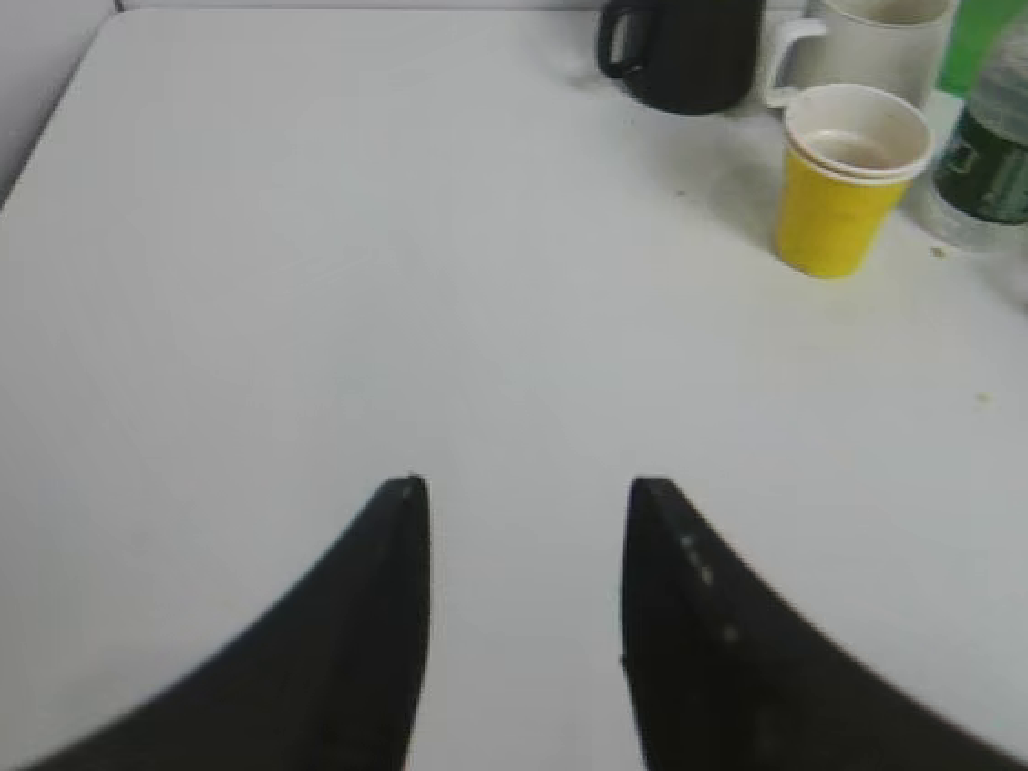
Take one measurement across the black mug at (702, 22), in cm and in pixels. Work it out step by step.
Real size ≈ 9.9 cm
Edge pixels: (604, 8), (758, 30)
Apparent size = √((758 - 604)² + (30 - 8)²) = 156 px
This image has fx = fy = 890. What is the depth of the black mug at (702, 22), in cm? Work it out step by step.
Depth = focal length × real size / apparent size = 890 × 9.9 / 156 = 56.5 cm
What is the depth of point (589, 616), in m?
0.355
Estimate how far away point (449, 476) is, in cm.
39.7
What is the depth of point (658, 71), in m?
0.583
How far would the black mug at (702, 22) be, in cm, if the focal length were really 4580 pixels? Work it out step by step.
Depth = focal length × real size / apparent size = 4580 × 9.9 / 156 = 290.7 cm
